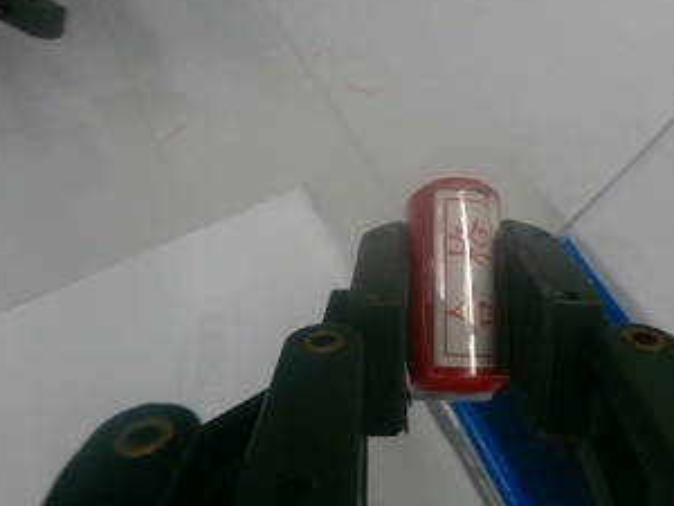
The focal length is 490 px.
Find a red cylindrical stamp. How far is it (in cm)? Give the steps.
Position in the image: (454, 358)
Opposite edges: (454, 178), (457, 392)
Size in the image = sqrt((457 - 454)^2 + (392 - 178)^2) = 214 px
Actual size ≈ 4.1 cm
Depth = focal length * actual size / size in the image = 490 * 4.1 / 214 = 9.4 cm
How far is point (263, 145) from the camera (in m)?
0.25
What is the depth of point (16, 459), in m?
0.18
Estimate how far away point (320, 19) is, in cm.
30.3
